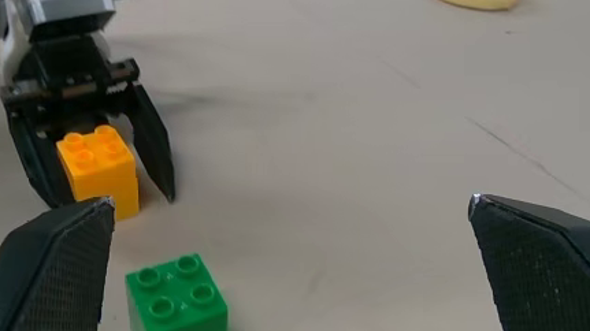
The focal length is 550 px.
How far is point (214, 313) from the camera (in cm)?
18.9
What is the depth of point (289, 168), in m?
0.312
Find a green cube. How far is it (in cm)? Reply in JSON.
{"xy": [180, 313], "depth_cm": 18.9}
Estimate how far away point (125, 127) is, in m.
0.329
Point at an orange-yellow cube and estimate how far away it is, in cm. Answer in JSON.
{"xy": [97, 159], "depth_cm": 25.6}
